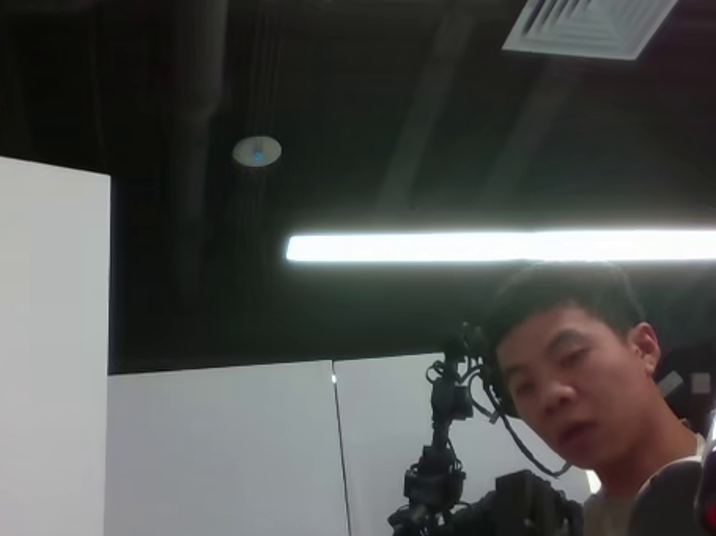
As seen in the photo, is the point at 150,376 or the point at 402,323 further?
the point at 402,323

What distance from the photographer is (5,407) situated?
3.067 ft

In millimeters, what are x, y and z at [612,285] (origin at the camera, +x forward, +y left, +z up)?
(995, -260, -18)

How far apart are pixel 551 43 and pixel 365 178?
103.5cm

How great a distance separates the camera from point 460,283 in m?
4.621

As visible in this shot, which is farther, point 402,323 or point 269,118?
point 402,323

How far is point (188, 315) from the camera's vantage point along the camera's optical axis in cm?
484.3

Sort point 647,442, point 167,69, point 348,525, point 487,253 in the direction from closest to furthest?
point 647,442 → point 348,525 → point 167,69 → point 487,253

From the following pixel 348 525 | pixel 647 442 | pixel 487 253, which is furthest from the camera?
pixel 487 253

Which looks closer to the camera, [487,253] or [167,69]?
[167,69]

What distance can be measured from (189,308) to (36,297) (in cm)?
383.6

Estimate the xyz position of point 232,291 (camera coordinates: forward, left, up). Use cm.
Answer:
(469.4, 62.0, -11.7)

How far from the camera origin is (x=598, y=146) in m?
3.818

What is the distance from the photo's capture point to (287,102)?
3.464 metres

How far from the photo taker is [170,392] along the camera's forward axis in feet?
5.208

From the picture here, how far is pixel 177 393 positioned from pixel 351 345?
3.195m

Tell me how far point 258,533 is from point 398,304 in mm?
3328

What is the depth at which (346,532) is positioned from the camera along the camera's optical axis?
149.0 centimetres

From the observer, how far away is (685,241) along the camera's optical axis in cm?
400.9

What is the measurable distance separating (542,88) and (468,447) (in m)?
2.140

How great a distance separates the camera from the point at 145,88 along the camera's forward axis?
3.345m

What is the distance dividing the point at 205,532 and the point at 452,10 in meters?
2.047

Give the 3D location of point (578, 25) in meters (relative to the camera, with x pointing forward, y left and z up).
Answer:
(3.131, -0.704, 0.777)
